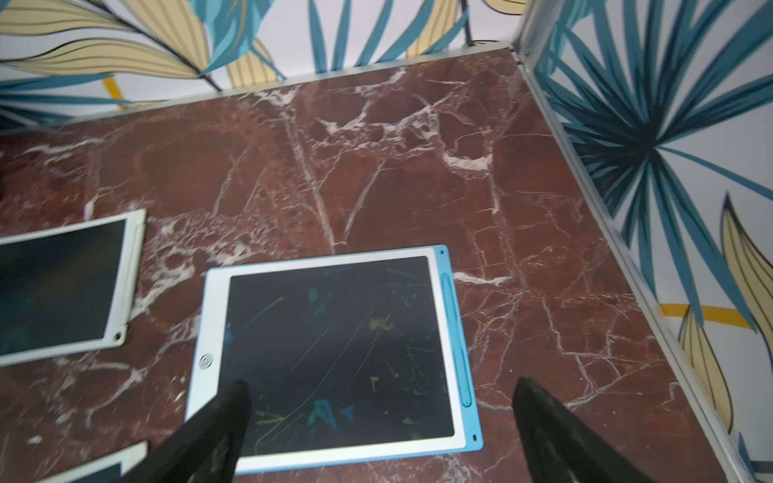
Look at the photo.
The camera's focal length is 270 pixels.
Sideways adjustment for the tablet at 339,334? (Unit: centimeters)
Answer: Roughly 4.6 centimeters to the left for the tablet at 339,334.
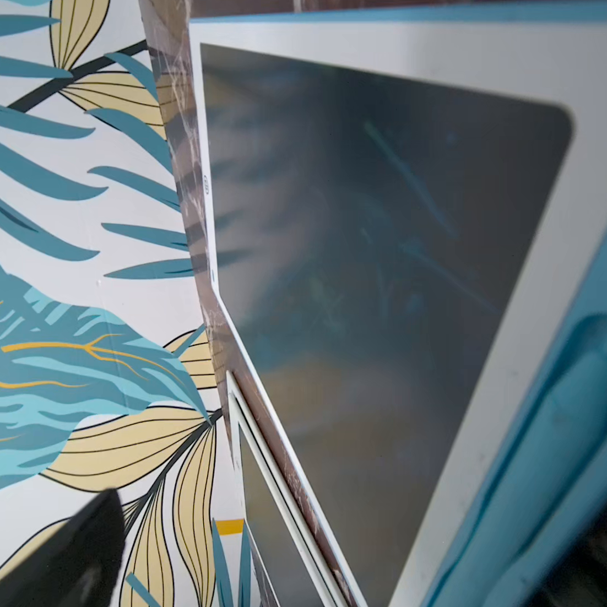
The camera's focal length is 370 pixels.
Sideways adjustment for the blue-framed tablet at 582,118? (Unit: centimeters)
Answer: Roughly 4.1 centimeters to the right for the blue-framed tablet at 582,118.
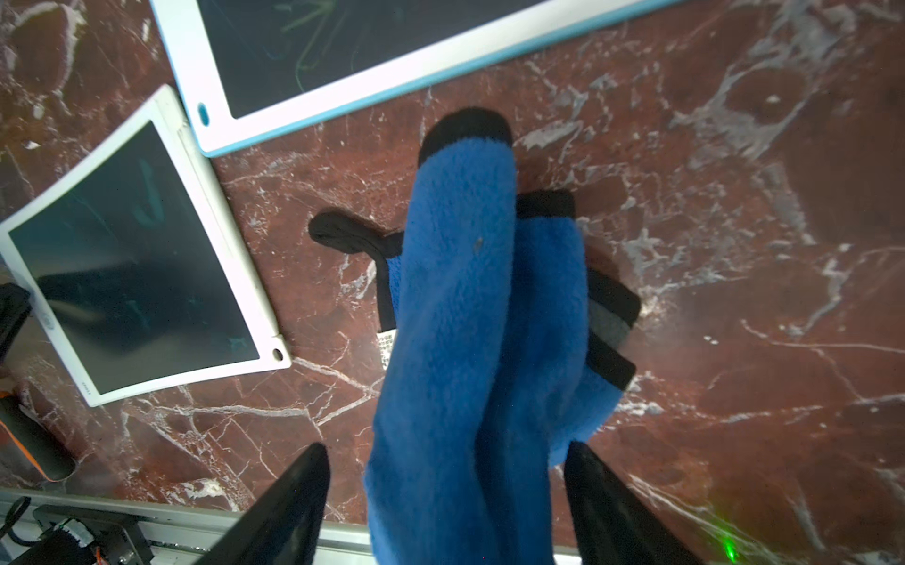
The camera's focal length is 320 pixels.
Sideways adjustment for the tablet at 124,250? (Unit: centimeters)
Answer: Roughly 22.0 centimeters to the left for the tablet at 124,250.
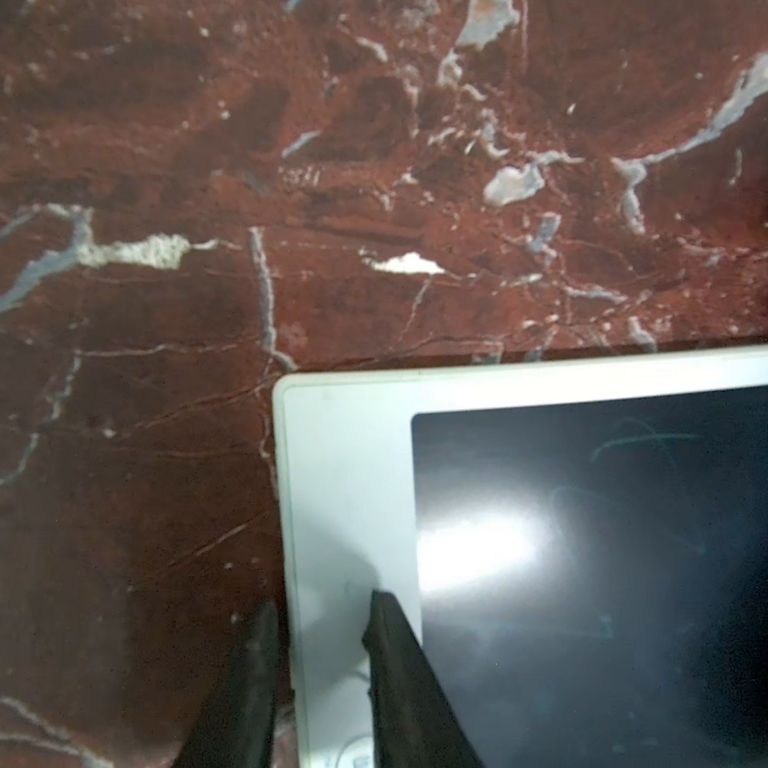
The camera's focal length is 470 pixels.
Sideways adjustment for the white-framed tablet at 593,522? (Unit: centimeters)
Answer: Roughly 5.9 centimeters to the right for the white-framed tablet at 593,522.
